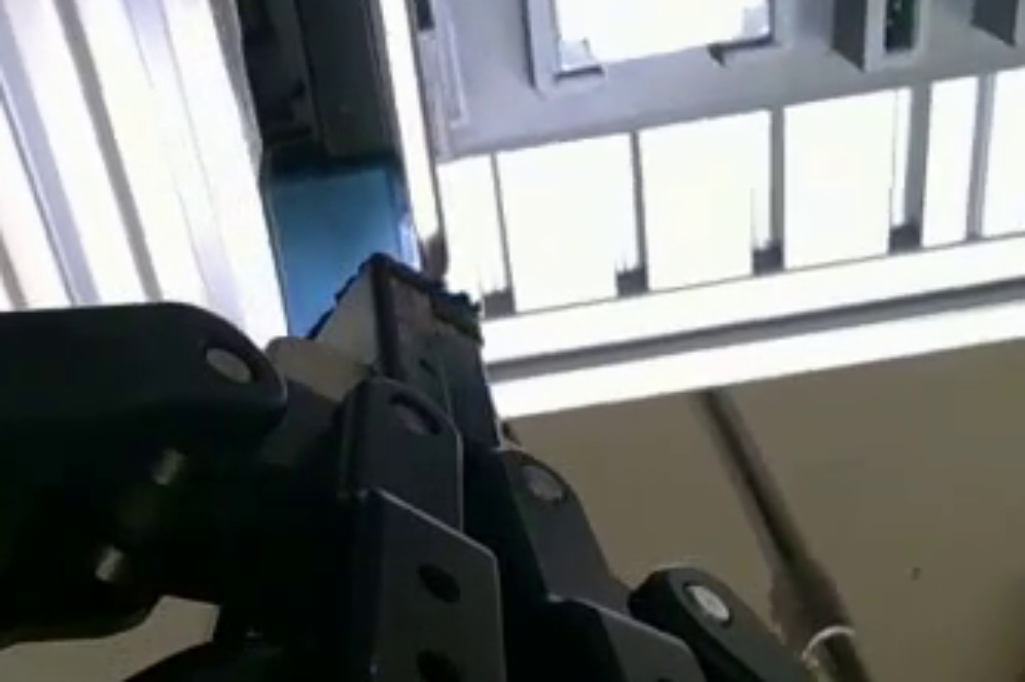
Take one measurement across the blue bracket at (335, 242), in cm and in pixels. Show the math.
Real size: about 2.0 cm
Edges: (276, 251), (413, 231)
Apparent size = sqrt((413 - 276)^2 + (251 - 231)^2) = 138 px
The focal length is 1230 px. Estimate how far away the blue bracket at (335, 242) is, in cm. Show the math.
Depth = focal length * real size / apparent size = 1230 * 2.0 / 138 = 17.8 cm
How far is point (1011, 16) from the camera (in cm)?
28.9
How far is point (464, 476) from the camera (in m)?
0.127
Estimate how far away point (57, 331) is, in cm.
10.3
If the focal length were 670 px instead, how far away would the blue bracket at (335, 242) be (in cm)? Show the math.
Depth = focal length * real size / apparent size = 670 * 2.0 / 138 = 9.7 cm
